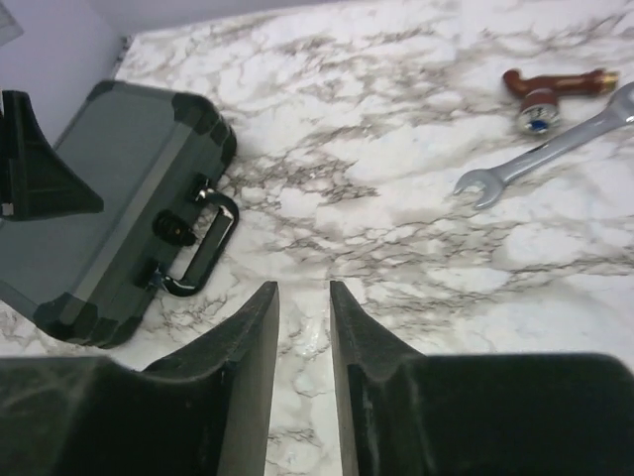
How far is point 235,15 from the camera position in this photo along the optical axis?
2.240 ft

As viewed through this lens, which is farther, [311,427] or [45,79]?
[45,79]

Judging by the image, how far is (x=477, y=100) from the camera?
0.457 meters

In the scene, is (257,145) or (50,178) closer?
(50,178)

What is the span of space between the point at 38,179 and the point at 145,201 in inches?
4.98

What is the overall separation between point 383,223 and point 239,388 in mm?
368

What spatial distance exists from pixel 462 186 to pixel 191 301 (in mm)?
340

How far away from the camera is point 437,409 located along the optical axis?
1.24 inches

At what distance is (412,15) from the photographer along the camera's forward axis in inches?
21.51

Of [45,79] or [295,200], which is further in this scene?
[45,79]

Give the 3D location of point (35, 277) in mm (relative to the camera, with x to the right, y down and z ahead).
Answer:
(-319, 41, 430)

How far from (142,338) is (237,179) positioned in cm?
23.4

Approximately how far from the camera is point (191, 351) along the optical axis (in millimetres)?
84

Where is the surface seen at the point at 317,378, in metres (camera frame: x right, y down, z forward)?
(-0.002, 0.138, 0.390)

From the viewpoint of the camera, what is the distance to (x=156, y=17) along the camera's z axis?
733 mm

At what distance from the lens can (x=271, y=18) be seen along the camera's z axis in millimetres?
646

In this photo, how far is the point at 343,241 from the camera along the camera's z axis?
0.440 metres
